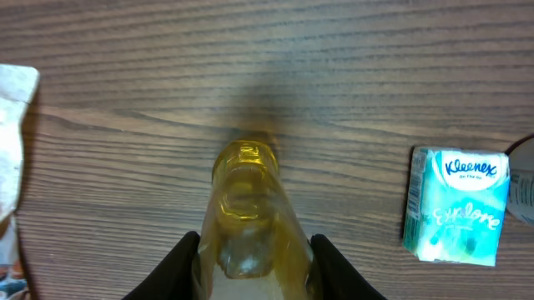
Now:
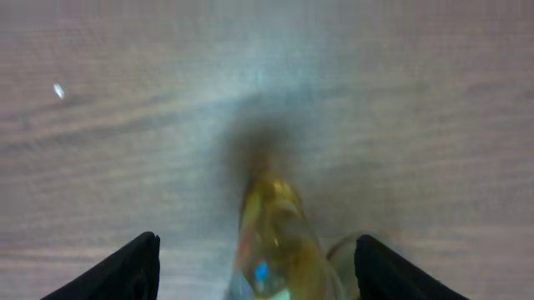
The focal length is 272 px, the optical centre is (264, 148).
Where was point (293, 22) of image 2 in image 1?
out of view
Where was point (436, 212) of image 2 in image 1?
out of view
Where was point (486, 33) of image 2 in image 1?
out of view
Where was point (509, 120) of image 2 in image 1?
out of view
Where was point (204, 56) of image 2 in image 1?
out of view
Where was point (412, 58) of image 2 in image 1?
out of view
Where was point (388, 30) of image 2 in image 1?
out of view
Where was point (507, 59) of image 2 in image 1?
out of view
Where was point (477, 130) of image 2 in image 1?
out of view
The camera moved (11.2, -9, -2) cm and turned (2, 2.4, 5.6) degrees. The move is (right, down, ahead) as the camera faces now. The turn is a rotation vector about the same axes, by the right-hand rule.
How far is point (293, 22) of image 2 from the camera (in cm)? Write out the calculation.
Same point in image 1: out of view, so can't triangulate
Depth ≈ 19.9 cm
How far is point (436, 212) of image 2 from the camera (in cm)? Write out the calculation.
Same point in image 1: out of view, so can't triangulate
Depth ≈ 21.8 cm
